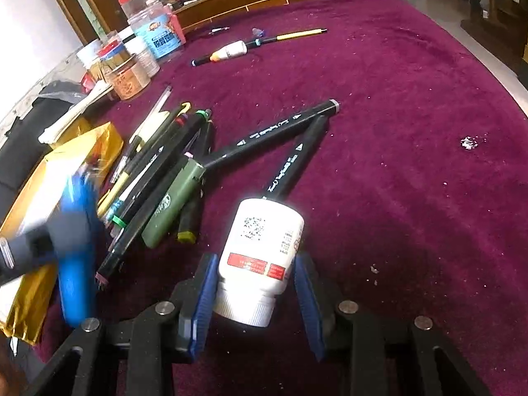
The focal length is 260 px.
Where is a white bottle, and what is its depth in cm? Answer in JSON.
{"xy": [265, 231], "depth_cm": 11.0}
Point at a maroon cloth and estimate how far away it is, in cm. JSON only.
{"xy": [472, 239], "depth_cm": 11.4}
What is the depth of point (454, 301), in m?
0.100
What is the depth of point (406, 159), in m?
0.169
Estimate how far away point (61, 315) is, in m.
0.174
